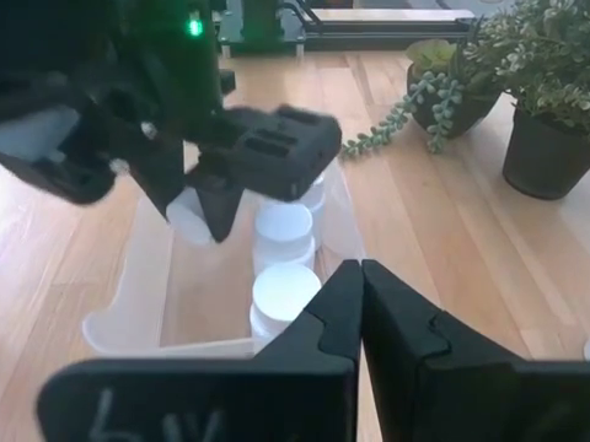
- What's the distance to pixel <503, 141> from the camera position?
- 17.0 inches
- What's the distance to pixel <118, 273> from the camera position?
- 12.1 inches
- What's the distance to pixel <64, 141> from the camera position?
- 5.8 inches
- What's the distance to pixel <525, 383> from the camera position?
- 1.3 inches
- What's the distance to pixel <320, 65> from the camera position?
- 22.2 inches
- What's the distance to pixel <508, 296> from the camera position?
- 11.2 inches
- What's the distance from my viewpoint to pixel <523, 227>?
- 13.2 inches
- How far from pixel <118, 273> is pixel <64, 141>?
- 7.1 inches
